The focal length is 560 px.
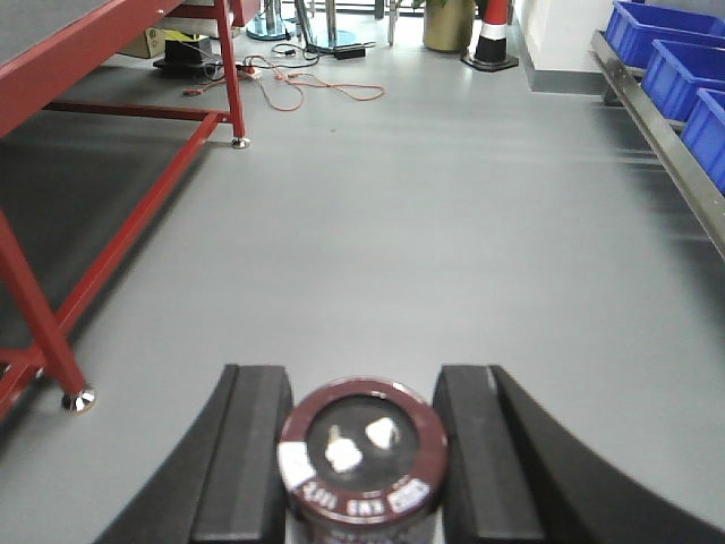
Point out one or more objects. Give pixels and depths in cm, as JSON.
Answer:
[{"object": "cylindrical capacitor", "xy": [363, 455], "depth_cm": 10.7}, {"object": "shelf", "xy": [668, 149], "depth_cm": 174.0}]

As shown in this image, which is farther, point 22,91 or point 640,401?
point 640,401

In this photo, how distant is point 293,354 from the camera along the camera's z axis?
4.866ft

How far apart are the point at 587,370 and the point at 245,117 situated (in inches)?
73.12

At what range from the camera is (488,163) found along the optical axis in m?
2.281

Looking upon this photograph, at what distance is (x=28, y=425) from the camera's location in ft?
4.352

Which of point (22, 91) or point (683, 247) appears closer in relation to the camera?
point (22, 91)

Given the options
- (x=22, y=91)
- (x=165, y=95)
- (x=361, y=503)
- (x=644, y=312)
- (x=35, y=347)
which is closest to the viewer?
(x=361, y=503)

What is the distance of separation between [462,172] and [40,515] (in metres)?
1.721

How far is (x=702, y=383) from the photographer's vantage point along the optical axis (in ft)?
4.668

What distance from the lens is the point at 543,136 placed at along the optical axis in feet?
8.073

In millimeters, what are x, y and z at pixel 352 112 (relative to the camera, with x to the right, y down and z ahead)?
(-44, -644, 2661)

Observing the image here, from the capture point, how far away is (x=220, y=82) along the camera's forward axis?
289.4cm

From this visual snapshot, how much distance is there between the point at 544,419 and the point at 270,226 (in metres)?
1.870

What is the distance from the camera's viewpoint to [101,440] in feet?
4.235

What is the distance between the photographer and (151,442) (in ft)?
4.215

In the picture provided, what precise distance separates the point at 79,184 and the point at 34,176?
216 mm

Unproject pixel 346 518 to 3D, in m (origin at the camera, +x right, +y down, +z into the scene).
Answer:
(-0.003, 0.046, 0.096)
